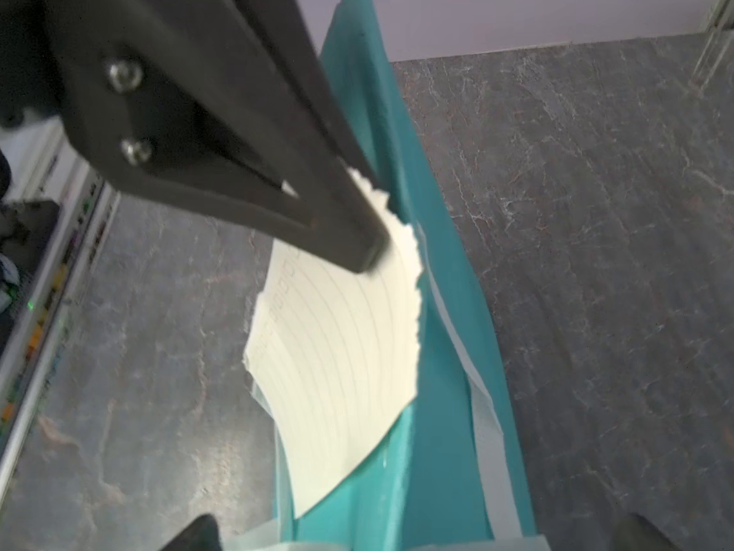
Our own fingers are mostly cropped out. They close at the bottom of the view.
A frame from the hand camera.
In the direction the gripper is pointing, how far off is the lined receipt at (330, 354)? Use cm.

Approximately 4.7cm

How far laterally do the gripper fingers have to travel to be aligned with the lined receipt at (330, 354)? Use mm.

Left by 26mm

